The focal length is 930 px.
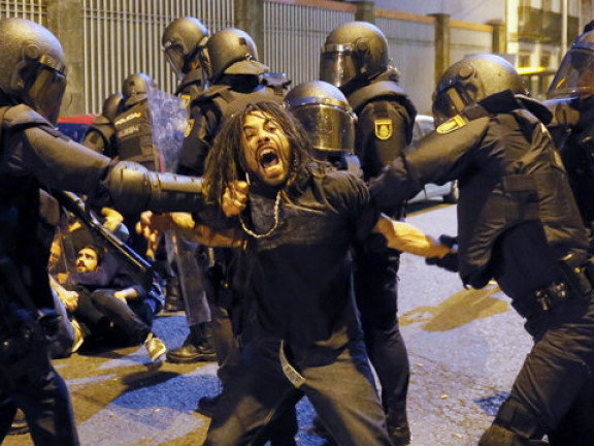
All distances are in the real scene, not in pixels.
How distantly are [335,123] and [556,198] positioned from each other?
101 cm

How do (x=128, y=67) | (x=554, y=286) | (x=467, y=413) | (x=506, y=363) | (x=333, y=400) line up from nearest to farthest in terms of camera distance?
(x=333, y=400), (x=554, y=286), (x=467, y=413), (x=506, y=363), (x=128, y=67)

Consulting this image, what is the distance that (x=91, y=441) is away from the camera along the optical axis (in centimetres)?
468

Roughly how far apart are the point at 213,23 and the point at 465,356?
10841mm

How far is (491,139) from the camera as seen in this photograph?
3.54m

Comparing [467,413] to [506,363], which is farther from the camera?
[506,363]

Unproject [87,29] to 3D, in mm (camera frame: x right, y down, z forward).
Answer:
(-3030, -2792, 13361)

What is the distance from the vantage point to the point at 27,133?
124 inches

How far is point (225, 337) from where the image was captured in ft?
15.2

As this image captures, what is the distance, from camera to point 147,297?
6582 mm

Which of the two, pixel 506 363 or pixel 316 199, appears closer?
pixel 316 199

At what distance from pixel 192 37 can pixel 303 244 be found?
3631mm

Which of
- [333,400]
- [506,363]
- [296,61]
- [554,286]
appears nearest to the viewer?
[333,400]

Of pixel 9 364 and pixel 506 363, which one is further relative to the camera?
pixel 506 363

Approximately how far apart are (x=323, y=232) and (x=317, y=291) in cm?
20

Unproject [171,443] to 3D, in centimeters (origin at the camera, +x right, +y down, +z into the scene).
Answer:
(-63, 110, 463)

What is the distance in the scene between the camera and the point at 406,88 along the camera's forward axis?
2286 centimetres

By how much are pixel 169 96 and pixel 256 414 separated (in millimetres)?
2301

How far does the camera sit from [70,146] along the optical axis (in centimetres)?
312

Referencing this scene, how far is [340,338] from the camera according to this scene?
10.4ft

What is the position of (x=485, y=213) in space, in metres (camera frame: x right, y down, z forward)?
(0.73, -0.04, 3.61)

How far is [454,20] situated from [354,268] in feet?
77.6

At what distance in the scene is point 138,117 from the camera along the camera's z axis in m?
6.50
